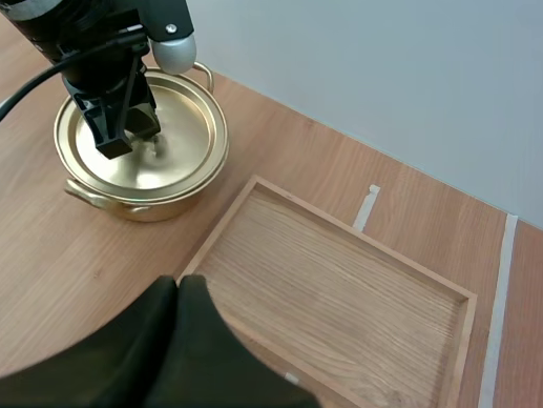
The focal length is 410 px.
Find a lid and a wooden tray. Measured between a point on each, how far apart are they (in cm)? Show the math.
Lid: pixel (166, 167), depth: about 39.1 cm
Wooden tray: pixel (360, 325), depth: about 39.0 cm
Gap across the image: about 24.0 cm
Depth gap = 39.1 - 39.0 = 0.1 cm
Distance = sqrt(gap across the image^2 + depth gap^2) = sqrt(24.0^2 + 0.1^2) = 24.0 cm
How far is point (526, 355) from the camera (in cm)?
39.8
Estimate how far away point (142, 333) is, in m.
0.076
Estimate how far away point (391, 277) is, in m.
0.422
